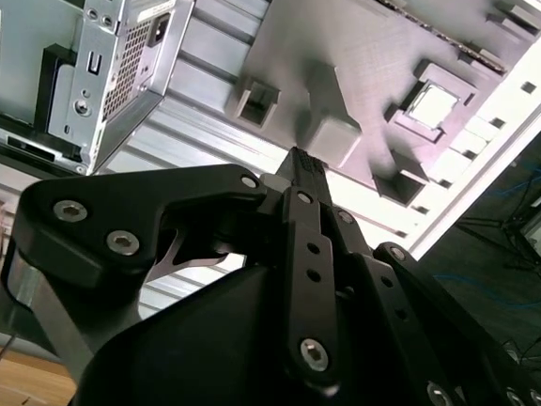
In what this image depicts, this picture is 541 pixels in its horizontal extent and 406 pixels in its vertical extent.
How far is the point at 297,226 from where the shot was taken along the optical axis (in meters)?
0.100

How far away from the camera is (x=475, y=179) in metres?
0.402

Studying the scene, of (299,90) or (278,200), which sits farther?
(299,90)

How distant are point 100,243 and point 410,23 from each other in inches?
12.89

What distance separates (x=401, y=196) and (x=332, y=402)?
13.56 inches

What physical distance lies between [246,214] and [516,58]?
336mm

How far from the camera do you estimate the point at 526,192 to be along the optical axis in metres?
1.349

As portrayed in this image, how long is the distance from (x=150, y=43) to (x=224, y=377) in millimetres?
288

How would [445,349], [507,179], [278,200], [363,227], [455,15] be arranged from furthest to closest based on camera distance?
[507,179], [363,227], [455,15], [278,200], [445,349]

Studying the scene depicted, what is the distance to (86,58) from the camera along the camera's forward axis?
0.182 metres

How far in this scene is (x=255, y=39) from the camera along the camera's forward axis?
33.3 cm

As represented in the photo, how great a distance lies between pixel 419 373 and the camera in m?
0.069

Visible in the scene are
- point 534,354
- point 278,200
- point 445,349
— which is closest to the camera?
point 445,349

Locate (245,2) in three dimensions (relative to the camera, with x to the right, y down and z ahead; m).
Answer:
(-0.021, -0.173, 0.316)

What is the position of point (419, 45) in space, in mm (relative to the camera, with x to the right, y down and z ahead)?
(131, -139, 321)

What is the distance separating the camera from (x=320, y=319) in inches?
2.89

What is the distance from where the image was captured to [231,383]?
2.39 inches

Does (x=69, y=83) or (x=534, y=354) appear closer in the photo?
(x=69, y=83)

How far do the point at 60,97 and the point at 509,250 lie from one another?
1.680 meters

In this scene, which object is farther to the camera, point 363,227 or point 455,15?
point 363,227

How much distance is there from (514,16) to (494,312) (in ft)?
5.869

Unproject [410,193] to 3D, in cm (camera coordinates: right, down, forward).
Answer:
(14.0, -1.0, 36.9)

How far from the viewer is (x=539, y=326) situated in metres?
1.772
